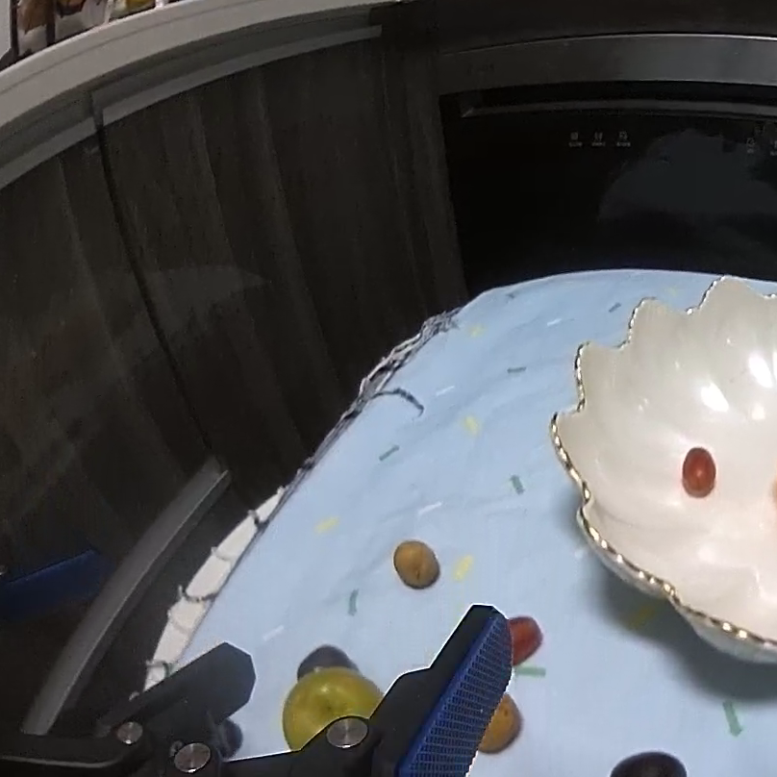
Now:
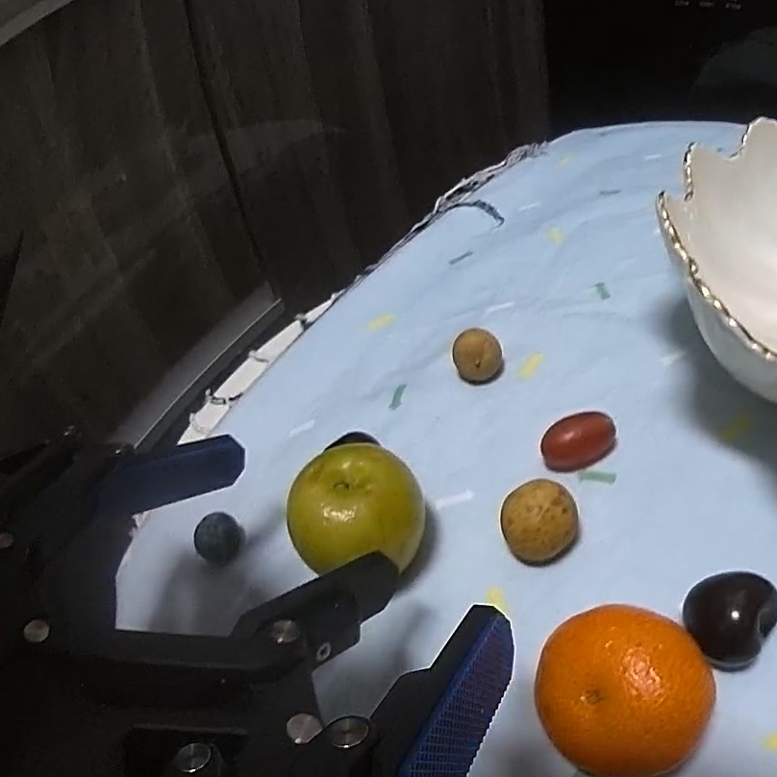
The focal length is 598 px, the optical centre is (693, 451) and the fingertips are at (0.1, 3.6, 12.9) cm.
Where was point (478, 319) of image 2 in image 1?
[412, 523]
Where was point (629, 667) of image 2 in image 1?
out of view
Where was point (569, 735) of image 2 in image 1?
out of view
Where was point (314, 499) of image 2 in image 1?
[306, 723]
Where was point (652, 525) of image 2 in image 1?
[580, 713]
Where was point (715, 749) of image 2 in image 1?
out of view
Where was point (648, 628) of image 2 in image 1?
out of view
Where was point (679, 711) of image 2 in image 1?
out of view
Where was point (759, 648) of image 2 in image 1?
out of view
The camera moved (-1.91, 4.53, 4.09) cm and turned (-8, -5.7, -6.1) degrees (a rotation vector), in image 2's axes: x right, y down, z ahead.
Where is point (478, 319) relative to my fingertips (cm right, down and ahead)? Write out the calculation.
In image 1: (412, 523)
Lens distortion: too large to triangulate
Depth ≈ 27.3 cm
Right of the camera ≈ -10.5 cm
Down from the camera ≈ -6.5 cm
From the fingertips = (right, down, depth) − fingertips = (-10.5, -6.5, 27.3) − (0.1, 3.6, 12.9) = (-10.6, -10.1, 14.4) cm
Between the fingers? no
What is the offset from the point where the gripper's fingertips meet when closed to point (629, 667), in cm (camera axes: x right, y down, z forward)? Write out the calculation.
In image 1: out of view, so can't triangulate
Depth ≈ 13.2 cm
Right of the camera ≈ -1.5 cm
Down from the camera ≈ 5.0 cm
From the fingertips = (right, down, depth) − fingertips = (-1.5, 5.0, 13.2) − (0.1, 3.6, 12.9) = (-1.6, 1.4, 0.3) cm
Between the fingers? maybe
